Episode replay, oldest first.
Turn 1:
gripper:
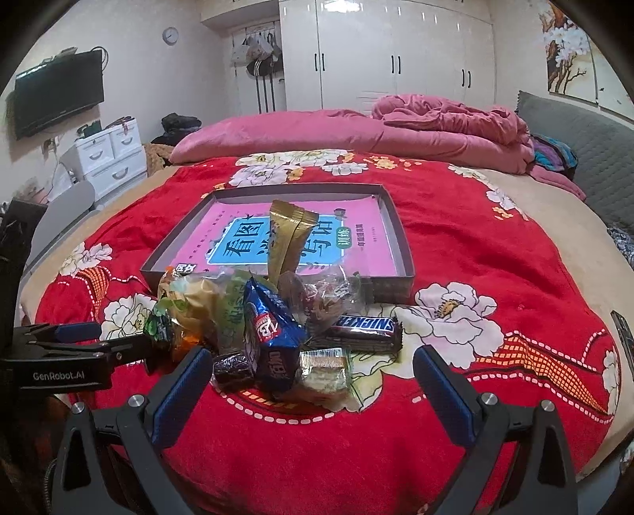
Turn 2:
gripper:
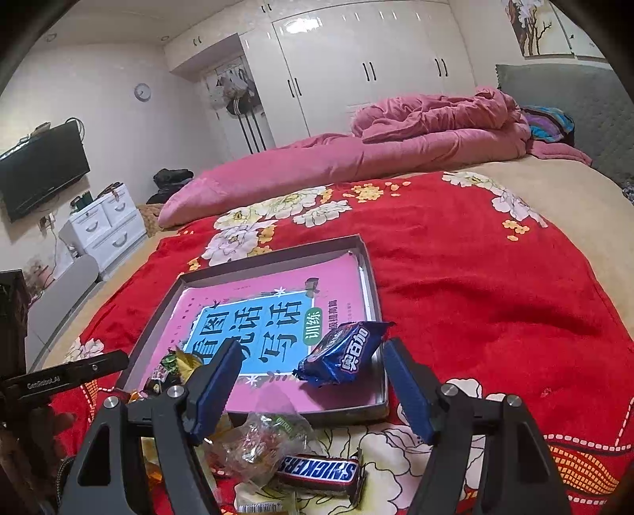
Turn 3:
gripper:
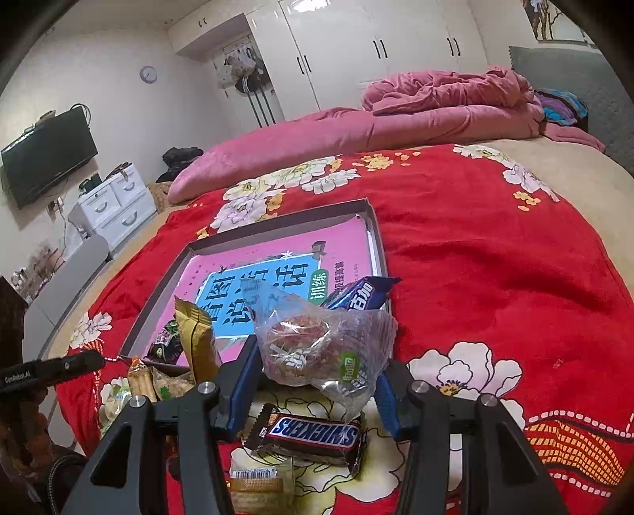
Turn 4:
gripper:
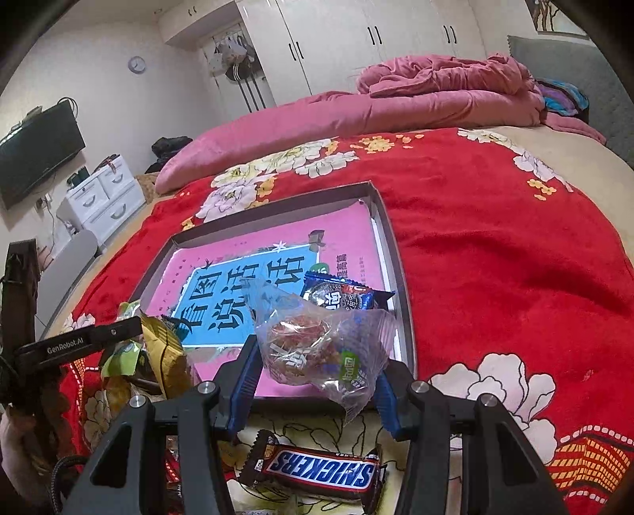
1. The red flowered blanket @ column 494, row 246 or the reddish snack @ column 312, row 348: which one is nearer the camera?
The reddish snack
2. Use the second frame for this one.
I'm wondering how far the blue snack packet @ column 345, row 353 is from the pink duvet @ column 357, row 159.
587 millimeters
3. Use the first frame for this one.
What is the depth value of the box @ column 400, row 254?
260 millimeters
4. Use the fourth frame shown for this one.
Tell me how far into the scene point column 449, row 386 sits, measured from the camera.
116 millimeters
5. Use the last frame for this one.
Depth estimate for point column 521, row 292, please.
144 millimeters
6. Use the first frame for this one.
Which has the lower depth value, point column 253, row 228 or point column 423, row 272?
Point column 423, row 272
